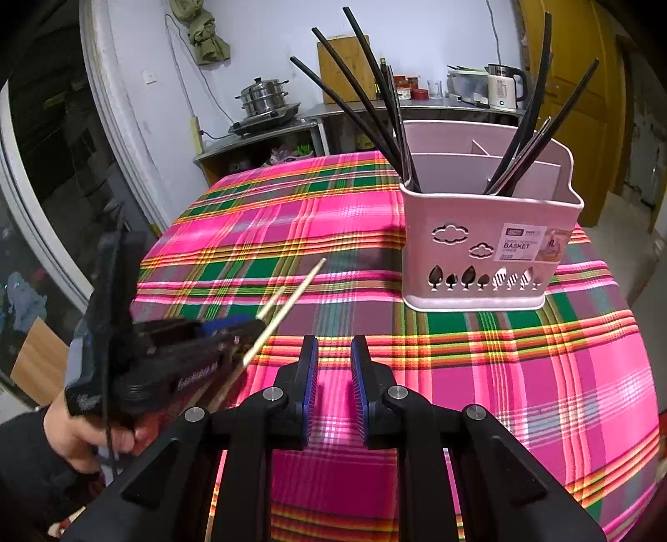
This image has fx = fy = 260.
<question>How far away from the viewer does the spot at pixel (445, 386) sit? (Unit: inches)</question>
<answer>6.4 inches</answer>
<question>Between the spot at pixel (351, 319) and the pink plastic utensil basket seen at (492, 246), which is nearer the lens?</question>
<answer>the pink plastic utensil basket seen at (492, 246)</answer>
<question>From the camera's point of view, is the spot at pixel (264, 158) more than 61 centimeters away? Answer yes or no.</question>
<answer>yes</answer>
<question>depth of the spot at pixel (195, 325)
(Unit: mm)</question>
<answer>210 millimeters</answer>
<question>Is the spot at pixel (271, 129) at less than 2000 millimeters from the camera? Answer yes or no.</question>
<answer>yes</answer>
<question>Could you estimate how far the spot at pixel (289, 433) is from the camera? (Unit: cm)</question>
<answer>6.6 centimeters</answer>
